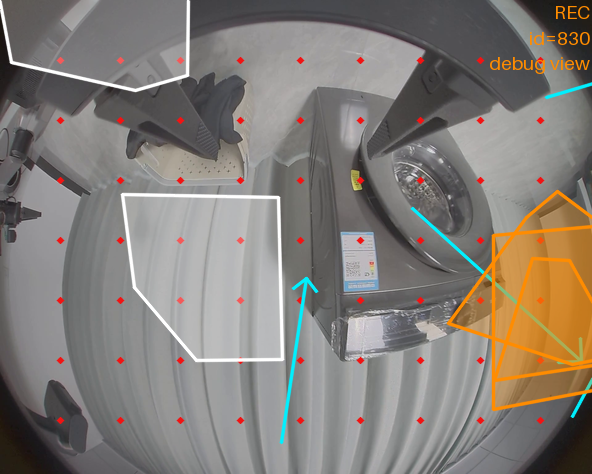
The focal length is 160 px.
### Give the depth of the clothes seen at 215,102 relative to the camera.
27.8 centimeters

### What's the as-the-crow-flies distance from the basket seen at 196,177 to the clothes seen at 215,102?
33.7 centimeters

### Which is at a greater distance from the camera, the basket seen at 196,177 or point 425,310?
the basket seen at 196,177

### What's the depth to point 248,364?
58.1 centimeters

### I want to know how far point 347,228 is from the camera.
29.8 centimeters

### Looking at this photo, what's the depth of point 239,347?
64.4 centimeters

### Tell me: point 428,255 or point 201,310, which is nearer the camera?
point 428,255

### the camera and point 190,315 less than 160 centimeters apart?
yes

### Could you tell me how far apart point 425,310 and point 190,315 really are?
88.5 centimeters

